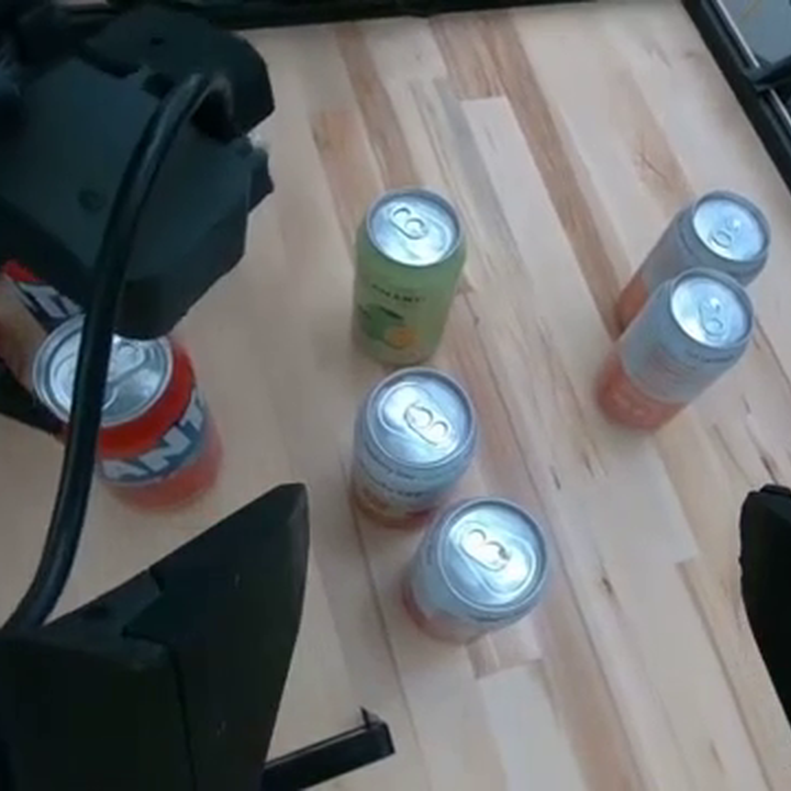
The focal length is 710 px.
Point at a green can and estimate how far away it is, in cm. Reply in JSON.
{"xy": [407, 269], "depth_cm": 40.4}
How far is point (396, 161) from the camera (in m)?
0.58
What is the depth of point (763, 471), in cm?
52.4
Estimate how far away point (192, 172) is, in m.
0.18
